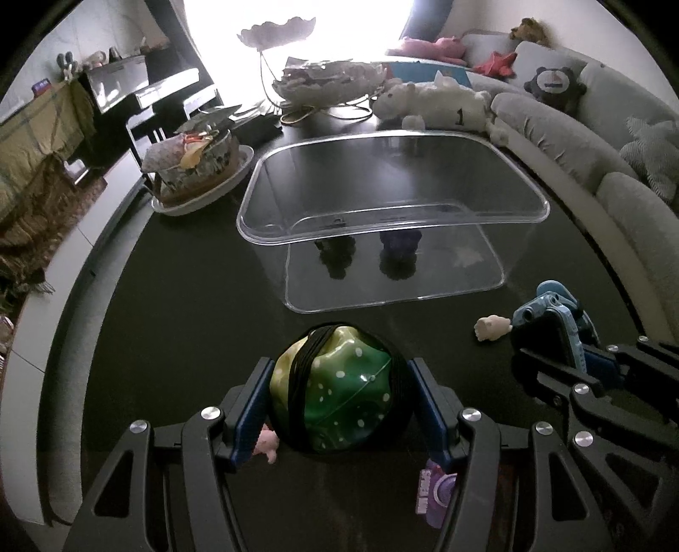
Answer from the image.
Question: The white plush located at x=436, y=102 is how far from the camera?
Answer: 40.3 cm

Question: From the camera's point of view, is the point at x=293, y=394 or the bowl stand located at x=326, y=84 farther away?
Answer: The bowl stand located at x=326, y=84

Question: Which is nearest the camera out of the dark green toy located at x=335, y=246 and the cake dish located at x=195, y=169?
Answer: The dark green toy

Question: Which one is more in the foreground, the blue watch located at x=560, y=325 or the point at x=236, y=258?
Answer: The blue watch located at x=560, y=325

Question: Tell me the distance from the camera to the green spotted toy located at x=335, y=388.
Answer: 8.3 cm

